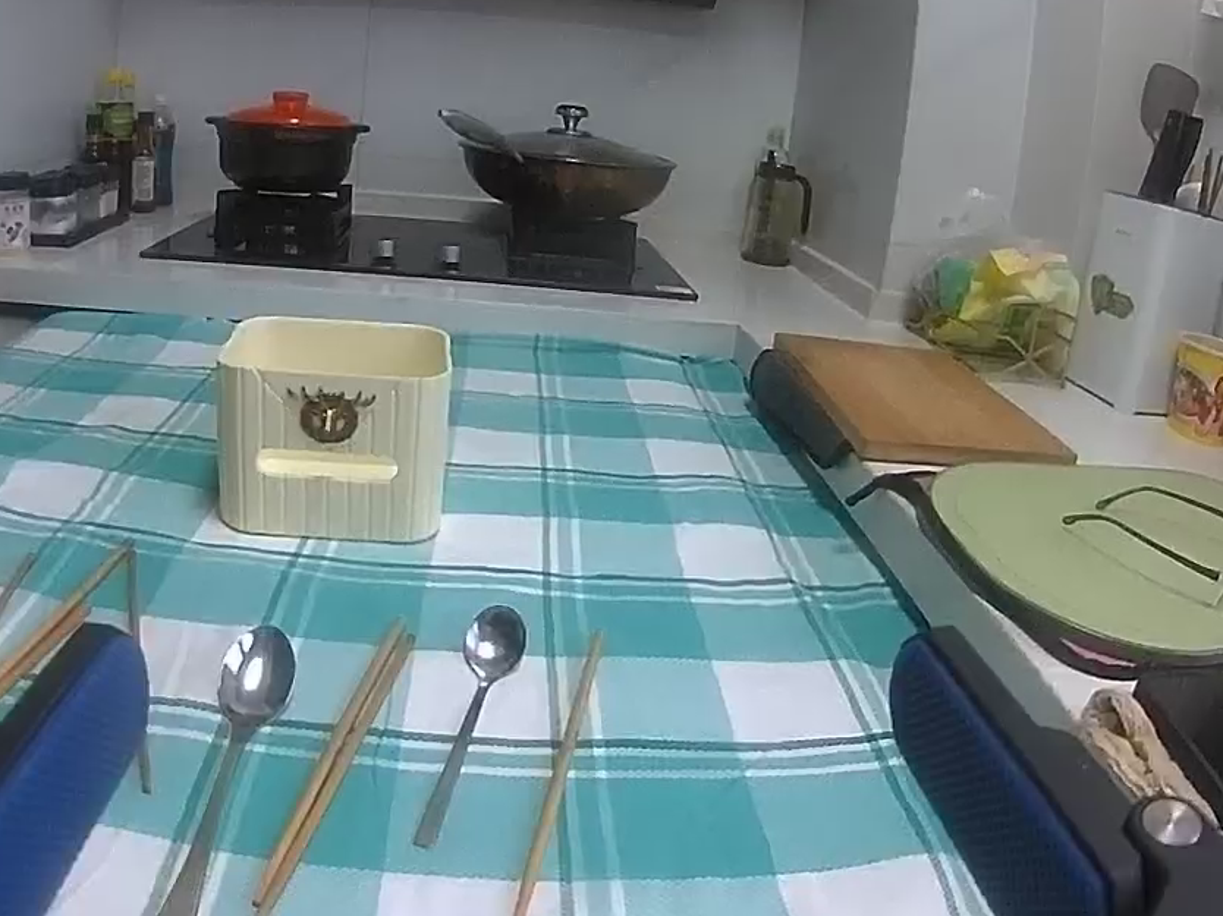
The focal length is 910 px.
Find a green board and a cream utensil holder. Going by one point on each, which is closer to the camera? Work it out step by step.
Green board: at (1137, 562), depth: about 48.3 cm
Cream utensil holder: at (330, 409), depth: about 58.3 cm
Compare the depths: 48.3 < 58.3
Closer to the camera: green board
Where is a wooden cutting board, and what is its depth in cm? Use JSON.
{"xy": [901, 402], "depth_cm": 76.1}
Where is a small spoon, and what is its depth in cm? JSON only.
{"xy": [257, 674], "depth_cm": 43.5}
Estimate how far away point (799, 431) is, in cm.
80.4
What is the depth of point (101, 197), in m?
1.28
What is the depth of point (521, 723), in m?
0.45
